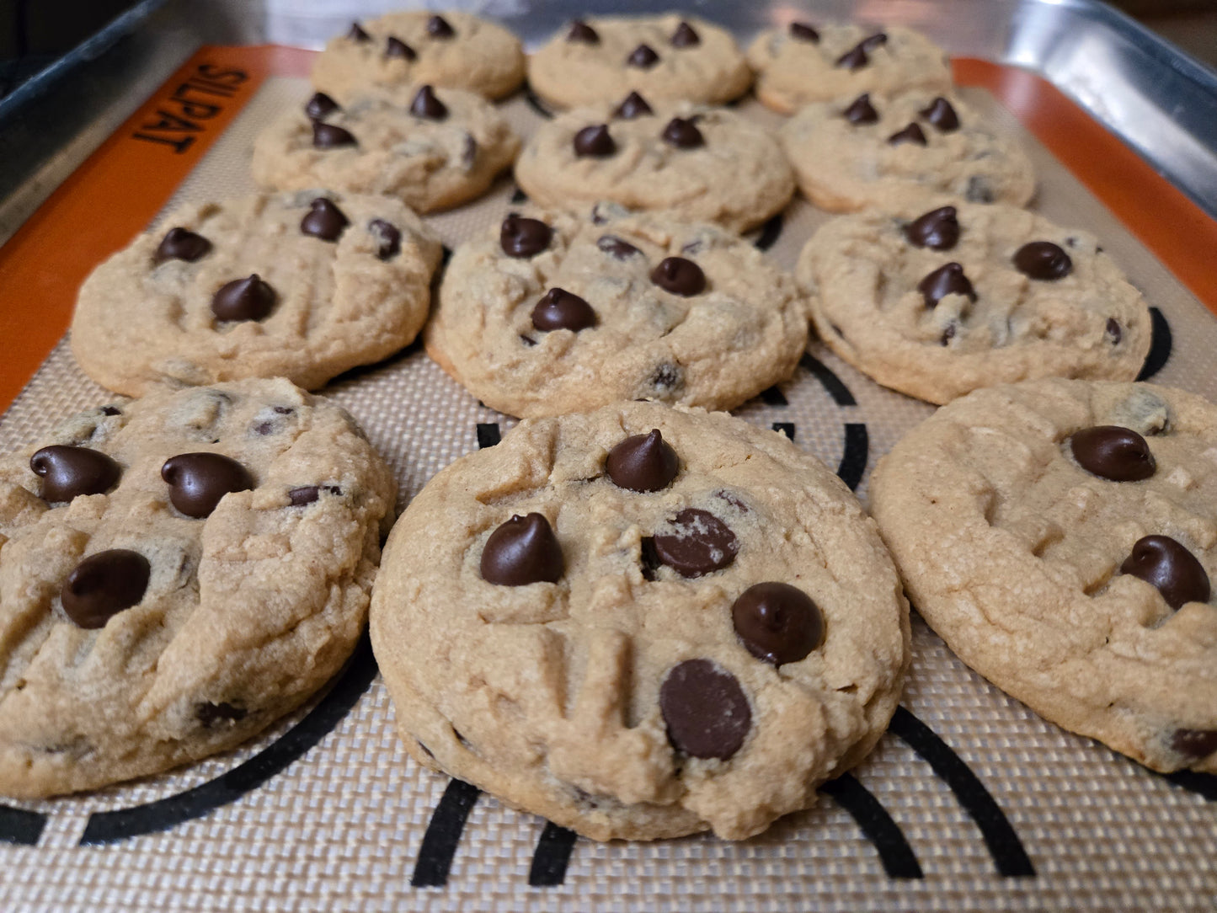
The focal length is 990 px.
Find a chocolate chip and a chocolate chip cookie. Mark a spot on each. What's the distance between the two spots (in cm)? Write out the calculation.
Chocolate chip: at (705, 710), depth ≈ 13.1 cm
Chocolate chip cookie: at (642, 625), depth ≈ 14.0 cm
Offset across the image ≈ 1.3 cm
Depth offset = 14.0 - 13.1 = 0.9 cm
Distance = √(offset across the image² + depth offset²) = √(1.3² + 0.9²) = 1.6 cm
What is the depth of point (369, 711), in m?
0.152
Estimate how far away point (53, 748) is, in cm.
13.6
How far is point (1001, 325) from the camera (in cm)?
19.4
